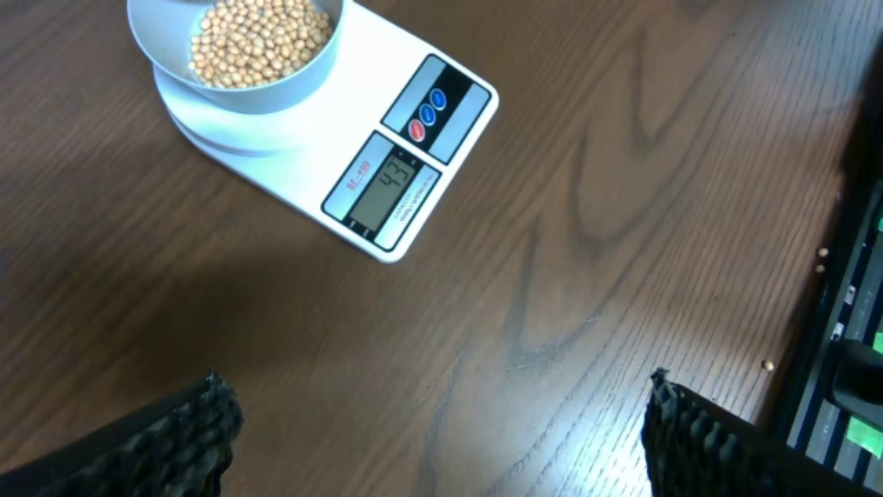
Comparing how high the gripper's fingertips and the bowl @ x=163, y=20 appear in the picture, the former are lower.
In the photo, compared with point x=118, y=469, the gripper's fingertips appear higher.
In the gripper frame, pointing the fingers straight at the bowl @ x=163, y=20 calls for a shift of 16.6 cm to the left and 7.8 cm up.
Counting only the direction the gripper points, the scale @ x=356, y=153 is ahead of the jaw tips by 22.8 cm.
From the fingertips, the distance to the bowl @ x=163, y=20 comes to 28.9 cm.
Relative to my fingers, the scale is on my left.
